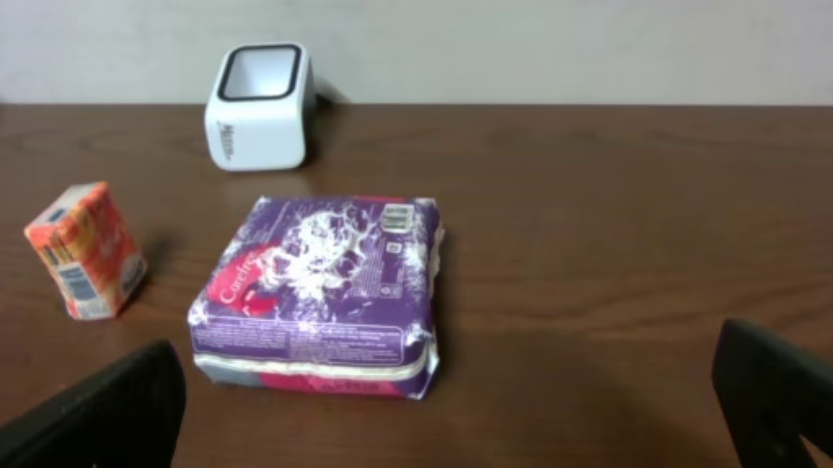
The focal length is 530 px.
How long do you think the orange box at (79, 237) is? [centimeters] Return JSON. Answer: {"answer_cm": 7.8}
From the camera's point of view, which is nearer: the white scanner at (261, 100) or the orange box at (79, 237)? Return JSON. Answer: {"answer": "orange box"}
